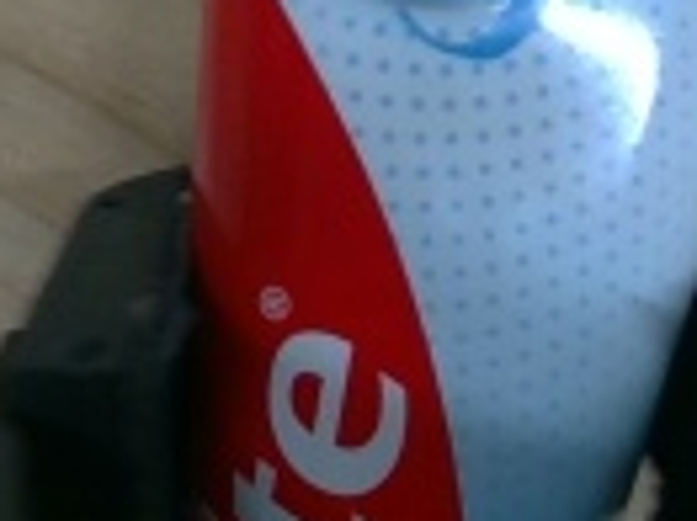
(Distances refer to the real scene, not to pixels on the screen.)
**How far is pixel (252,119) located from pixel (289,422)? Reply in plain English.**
The actual distance between pixel (252,119) and pixel (289,422) is close to 0.8 inches.

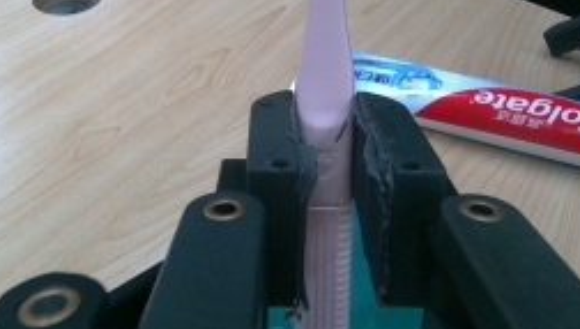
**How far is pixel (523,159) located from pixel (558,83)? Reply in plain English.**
The actual distance between pixel (523,159) and pixel (558,83) is close to 3.7 inches.

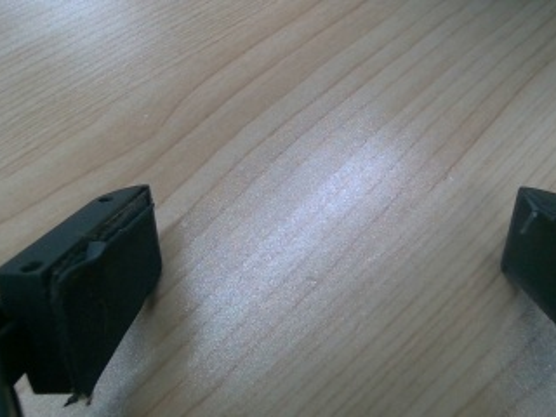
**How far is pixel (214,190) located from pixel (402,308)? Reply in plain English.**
The actual distance between pixel (214,190) and pixel (402,308) is close to 2.4 inches.

